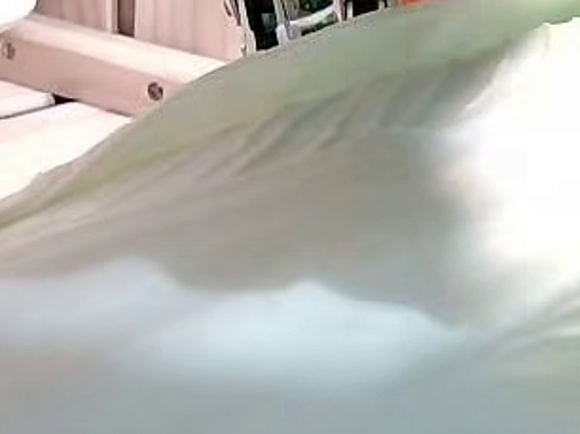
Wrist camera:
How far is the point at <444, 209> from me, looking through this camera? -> About 12.1 cm.
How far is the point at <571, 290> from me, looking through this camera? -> About 10.9 cm.
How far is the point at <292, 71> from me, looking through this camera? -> About 13.7 cm.
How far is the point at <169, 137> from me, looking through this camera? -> About 13.4 cm.
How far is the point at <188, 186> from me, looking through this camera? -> About 12.6 cm.
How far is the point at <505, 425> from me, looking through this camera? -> About 9.6 cm.
